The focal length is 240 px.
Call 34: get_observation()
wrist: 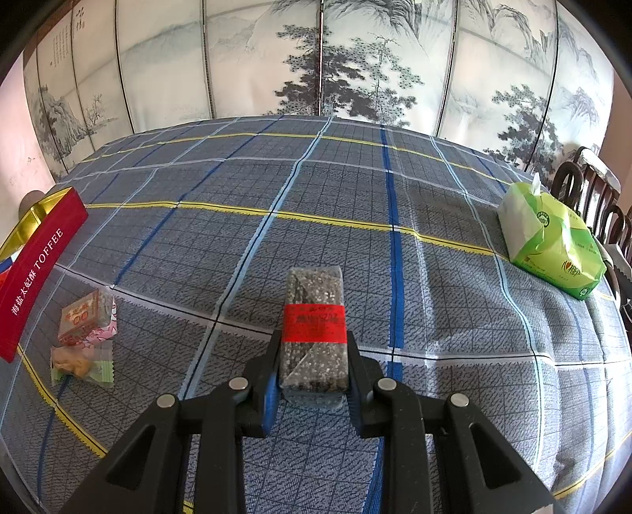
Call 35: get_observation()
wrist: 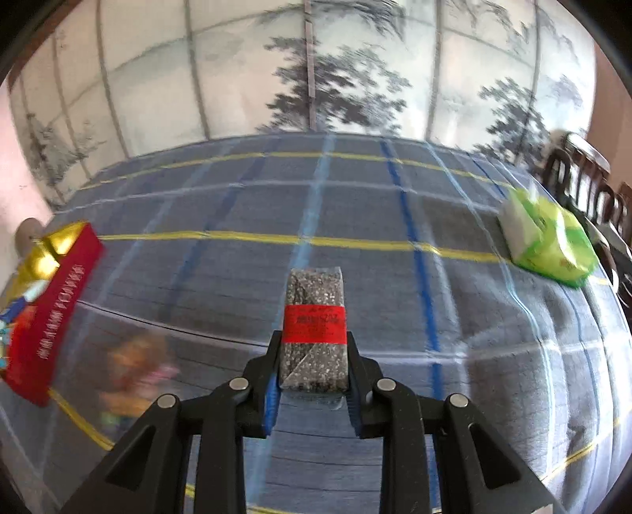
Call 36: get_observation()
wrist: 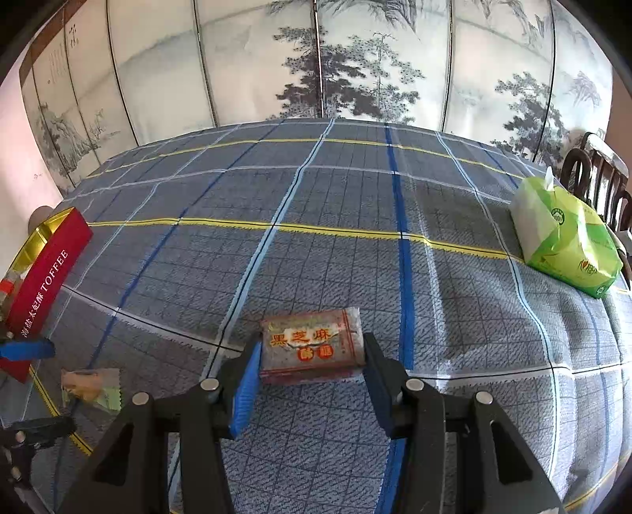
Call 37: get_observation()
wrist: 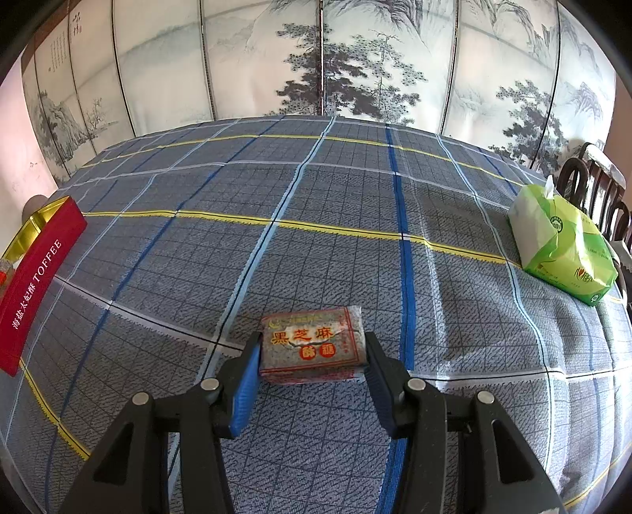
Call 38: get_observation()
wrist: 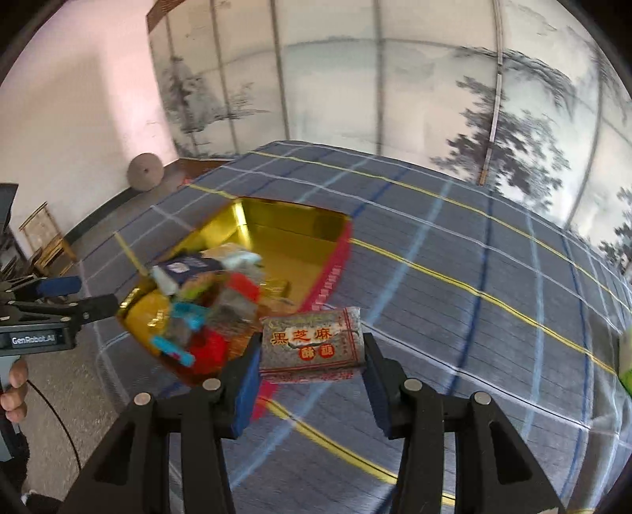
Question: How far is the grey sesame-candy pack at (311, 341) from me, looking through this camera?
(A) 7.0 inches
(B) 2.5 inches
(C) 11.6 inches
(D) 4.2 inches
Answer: (D)

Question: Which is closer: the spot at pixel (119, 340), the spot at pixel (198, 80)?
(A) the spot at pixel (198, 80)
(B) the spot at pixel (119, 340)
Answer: (B)

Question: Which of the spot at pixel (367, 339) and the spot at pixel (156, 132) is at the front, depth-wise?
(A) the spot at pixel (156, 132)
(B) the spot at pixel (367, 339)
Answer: (B)

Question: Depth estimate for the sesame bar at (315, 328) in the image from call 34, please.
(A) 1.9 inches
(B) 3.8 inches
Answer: (B)

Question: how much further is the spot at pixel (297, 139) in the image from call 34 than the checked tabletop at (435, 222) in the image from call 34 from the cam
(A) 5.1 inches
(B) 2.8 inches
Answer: (A)

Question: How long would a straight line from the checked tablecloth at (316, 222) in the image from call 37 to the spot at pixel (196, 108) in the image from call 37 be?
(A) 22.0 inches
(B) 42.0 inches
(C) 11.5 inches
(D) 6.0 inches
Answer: (B)

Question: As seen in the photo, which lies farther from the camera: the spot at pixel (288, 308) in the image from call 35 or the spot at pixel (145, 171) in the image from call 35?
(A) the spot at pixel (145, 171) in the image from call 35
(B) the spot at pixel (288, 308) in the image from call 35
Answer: (A)

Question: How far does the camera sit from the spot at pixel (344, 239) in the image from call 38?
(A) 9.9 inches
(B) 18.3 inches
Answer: (A)

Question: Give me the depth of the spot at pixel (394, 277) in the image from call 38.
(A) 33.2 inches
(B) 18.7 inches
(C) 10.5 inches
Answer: (C)

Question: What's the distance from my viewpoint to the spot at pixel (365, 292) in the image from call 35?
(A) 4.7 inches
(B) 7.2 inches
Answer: (B)

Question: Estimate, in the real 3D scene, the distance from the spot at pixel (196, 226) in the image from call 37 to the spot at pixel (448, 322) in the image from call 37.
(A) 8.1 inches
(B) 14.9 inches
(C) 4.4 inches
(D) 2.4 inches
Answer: (A)

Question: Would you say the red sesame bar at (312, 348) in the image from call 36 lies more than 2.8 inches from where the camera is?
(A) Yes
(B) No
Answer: (A)

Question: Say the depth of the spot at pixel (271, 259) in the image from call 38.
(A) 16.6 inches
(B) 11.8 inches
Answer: (B)

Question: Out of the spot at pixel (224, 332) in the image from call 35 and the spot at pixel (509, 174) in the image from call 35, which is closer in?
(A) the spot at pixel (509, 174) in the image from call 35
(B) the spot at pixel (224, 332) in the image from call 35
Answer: (B)

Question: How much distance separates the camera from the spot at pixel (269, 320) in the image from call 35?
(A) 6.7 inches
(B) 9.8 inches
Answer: (A)

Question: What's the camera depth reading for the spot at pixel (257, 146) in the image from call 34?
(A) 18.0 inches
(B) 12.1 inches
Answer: (B)

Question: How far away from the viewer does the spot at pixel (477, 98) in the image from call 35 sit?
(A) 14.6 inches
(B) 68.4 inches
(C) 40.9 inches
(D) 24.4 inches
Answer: (D)

